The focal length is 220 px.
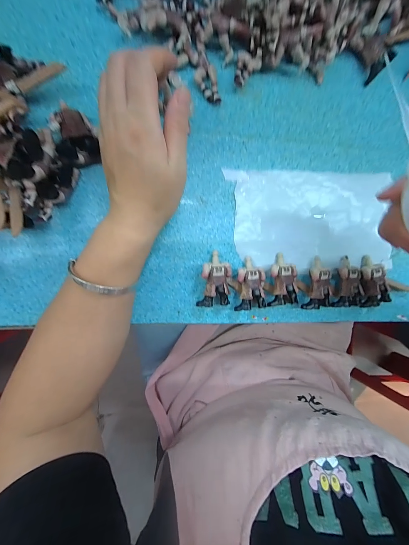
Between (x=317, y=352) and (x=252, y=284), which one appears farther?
(x=317, y=352)

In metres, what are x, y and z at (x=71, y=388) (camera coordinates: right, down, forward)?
(-0.123, 0.108, 0.203)

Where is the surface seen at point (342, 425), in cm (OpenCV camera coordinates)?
(13.0, 14.5, 20.6)

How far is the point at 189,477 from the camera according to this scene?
18.4 cm

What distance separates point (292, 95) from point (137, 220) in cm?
22.2

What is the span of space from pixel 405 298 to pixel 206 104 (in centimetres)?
33.8

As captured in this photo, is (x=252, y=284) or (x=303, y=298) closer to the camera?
(x=252, y=284)

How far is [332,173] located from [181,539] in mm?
357

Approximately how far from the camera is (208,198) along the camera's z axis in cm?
24.3

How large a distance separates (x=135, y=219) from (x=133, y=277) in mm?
56

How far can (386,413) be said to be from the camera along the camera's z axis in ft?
3.470

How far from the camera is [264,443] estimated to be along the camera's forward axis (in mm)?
193

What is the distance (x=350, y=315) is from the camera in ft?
0.919

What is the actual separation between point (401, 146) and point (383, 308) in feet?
0.644

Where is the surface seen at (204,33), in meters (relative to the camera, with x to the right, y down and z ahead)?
(0.000, -0.227, 0.207)

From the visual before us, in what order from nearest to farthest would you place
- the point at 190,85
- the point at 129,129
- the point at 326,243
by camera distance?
1. the point at 129,129
2. the point at 190,85
3. the point at 326,243

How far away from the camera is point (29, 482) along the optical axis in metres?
0.164

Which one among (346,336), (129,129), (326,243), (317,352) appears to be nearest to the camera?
(129,129)

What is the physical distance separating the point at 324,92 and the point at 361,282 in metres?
0.219

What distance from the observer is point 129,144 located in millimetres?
161

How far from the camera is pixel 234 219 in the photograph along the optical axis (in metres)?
0.248

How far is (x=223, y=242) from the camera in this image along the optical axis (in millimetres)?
248

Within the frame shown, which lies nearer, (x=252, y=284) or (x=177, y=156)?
(x=177, y=156)
